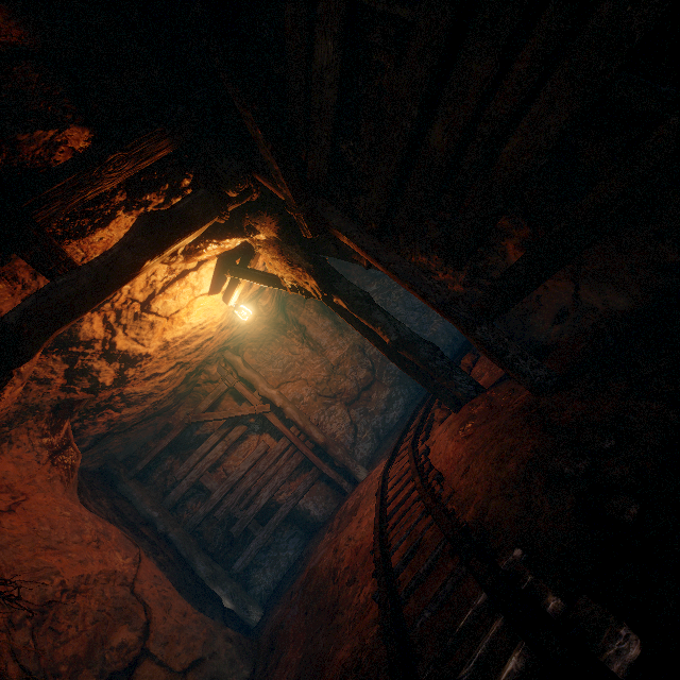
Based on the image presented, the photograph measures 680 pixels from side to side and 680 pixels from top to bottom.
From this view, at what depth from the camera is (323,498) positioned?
784cm

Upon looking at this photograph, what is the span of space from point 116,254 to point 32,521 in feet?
11.8

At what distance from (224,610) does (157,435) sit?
411 cm

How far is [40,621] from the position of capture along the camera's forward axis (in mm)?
3463

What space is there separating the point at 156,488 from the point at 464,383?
7377 millimetres

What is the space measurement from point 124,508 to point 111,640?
3.62 m

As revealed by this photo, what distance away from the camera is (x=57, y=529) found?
14.4ft

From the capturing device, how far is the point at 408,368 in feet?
16.4

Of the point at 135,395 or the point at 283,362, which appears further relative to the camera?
the point at 283,362

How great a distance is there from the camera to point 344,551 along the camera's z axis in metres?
4.55

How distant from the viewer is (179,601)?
5160 mm

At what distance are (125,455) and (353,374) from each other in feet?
19.2

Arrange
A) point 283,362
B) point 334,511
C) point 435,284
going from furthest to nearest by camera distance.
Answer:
point 283,362
point 334,511
point 435,284

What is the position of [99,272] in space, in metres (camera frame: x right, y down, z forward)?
(-2.17, -0.61, 3.07)

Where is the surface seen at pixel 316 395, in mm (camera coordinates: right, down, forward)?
(-652, 1521, 9273)

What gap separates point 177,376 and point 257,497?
325 centimetres

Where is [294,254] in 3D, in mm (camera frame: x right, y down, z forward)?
(-577, -1094, 4348)

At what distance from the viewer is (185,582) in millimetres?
6598

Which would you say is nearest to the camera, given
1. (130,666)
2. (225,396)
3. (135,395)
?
(130,666)

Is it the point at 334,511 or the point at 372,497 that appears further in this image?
the point at 334,511

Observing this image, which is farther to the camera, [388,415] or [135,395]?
[388,415]

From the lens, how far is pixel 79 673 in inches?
136

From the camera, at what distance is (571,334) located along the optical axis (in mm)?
3617
